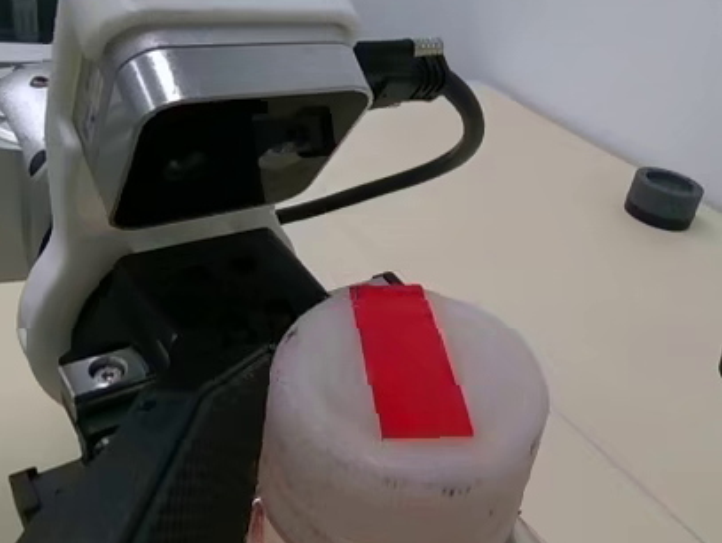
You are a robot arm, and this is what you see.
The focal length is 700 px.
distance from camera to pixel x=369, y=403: 9.8 centimetres
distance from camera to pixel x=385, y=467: 9.1 centimetres
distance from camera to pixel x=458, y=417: 9.8 centimetres
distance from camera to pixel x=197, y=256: 15.9 centimetres
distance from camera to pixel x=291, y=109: 12.4 centimetres
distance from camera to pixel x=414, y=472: 9.1 centimetres
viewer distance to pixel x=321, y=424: 9.6 centimetres
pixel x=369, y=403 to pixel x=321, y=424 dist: 0.7 centimetres
